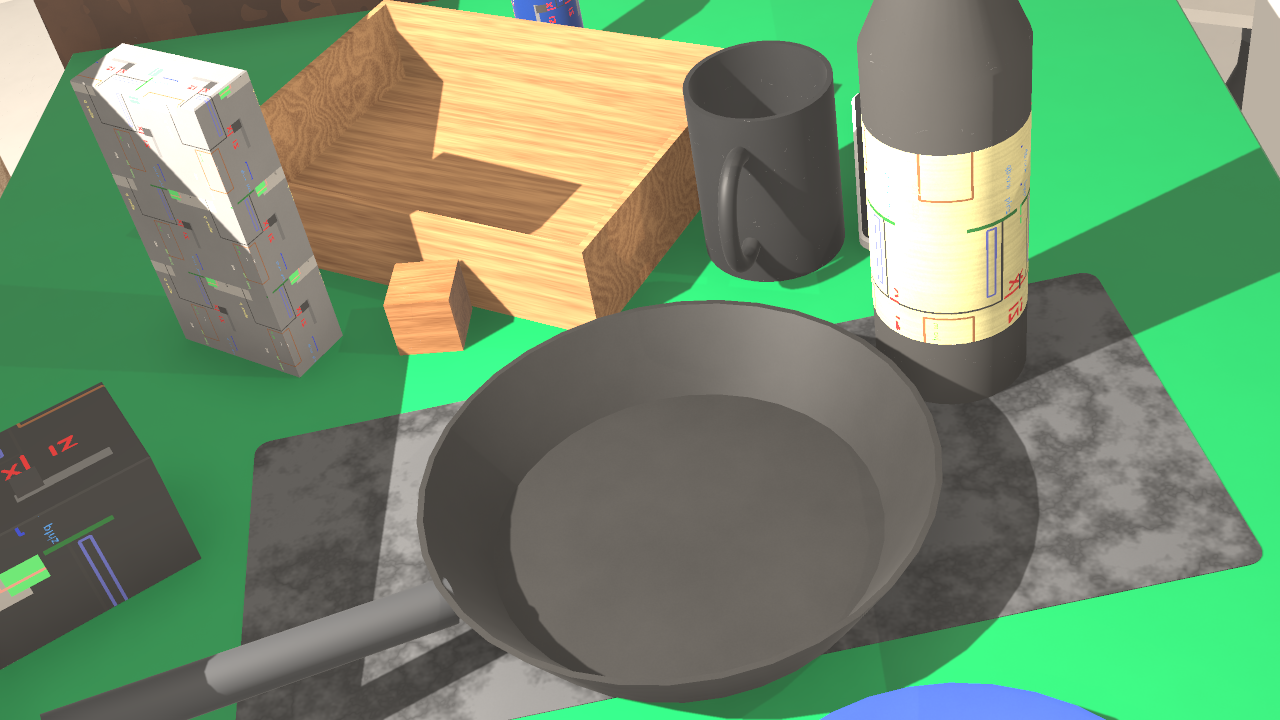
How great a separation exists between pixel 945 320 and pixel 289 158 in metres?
0.474

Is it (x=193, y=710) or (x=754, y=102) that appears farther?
(x=754, y=102)

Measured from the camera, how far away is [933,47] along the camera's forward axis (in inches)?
25.53

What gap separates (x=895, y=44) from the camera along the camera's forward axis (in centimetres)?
65.7

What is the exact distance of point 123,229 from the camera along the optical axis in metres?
1.007

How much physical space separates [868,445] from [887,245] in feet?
0.317

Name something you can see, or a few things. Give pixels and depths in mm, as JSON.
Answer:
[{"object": "pan", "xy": [638, 514], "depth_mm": 744}, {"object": "bin", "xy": [492, 156], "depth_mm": 1001}]

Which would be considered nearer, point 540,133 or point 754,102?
point 754,102

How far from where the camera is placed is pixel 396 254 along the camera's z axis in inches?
35.23

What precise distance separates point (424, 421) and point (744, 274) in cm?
19.7

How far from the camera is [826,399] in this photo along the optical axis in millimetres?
768

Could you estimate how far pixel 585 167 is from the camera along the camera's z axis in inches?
38.41

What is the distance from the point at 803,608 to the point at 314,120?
51.6 centimetres

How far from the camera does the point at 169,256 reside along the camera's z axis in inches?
33.68

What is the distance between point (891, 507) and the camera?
715 mm

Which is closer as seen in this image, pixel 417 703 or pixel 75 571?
pixel 417 703

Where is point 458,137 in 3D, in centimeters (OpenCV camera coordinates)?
(-12.0, -14.7, 102.4)

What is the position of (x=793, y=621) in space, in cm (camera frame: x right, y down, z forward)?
(6.8, 11.5, 68.2)
